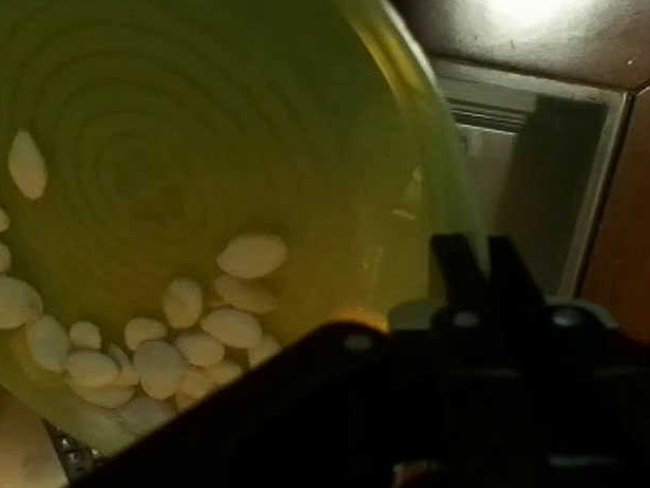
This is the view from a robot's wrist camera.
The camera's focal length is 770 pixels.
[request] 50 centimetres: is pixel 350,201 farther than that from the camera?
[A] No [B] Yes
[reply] A
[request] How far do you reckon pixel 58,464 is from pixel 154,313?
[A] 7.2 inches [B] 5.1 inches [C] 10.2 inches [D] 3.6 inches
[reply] C
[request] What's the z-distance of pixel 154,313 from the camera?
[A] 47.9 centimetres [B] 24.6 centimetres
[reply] B
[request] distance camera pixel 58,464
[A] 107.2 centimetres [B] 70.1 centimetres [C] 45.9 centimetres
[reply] C
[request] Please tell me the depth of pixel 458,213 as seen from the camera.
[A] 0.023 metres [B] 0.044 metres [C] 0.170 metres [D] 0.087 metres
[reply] C
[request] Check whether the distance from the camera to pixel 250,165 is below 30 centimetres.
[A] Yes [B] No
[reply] A
